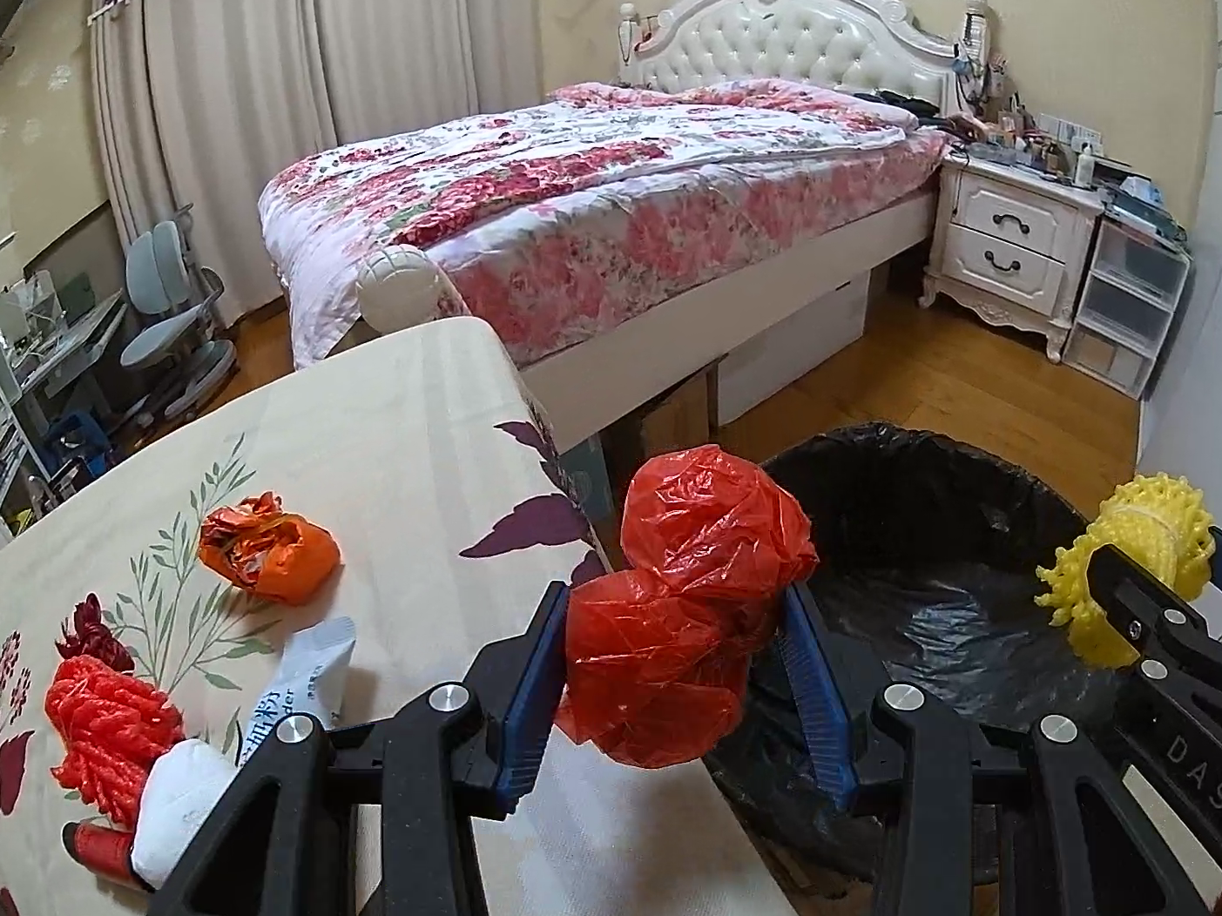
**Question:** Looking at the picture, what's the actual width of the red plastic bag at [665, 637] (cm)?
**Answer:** That'd be about 3.6 centimeters.

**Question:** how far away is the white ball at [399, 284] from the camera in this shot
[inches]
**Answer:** Depth: 18.4 inches.

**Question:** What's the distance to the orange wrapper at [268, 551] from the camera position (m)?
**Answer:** 0.154 meters.

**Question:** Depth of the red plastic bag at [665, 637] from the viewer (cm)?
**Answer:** 9.7 centimeters.

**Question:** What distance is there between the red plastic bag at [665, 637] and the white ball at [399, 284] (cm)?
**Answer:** Best guess: 51.0 centimeters.

